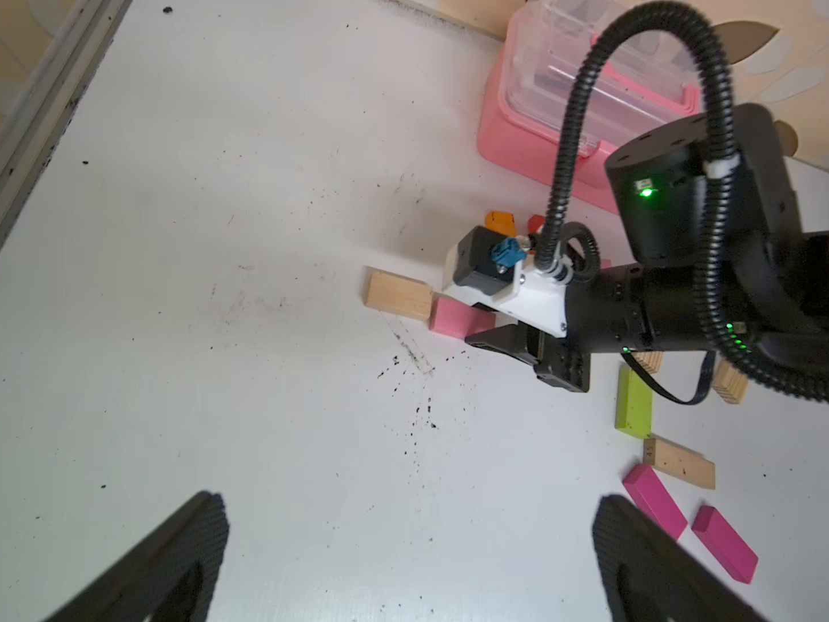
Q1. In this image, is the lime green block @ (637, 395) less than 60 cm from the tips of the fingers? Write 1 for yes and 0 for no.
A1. 1

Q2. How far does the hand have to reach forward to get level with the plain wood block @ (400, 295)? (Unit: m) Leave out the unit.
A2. 0.245

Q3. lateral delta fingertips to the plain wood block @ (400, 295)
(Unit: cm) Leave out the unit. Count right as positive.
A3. -1.1

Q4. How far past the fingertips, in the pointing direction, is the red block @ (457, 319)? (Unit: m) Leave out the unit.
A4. 0.244

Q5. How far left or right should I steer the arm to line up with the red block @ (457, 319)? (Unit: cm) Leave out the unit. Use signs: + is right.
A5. 4.2

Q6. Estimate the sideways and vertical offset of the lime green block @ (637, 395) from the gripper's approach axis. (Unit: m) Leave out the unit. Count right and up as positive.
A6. (0.228, -0.171)

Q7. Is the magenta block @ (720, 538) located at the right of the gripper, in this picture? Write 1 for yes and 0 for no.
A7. 1

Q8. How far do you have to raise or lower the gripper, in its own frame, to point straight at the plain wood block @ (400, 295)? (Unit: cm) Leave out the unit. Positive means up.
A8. -6.8

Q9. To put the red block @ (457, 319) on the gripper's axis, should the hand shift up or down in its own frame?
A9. down

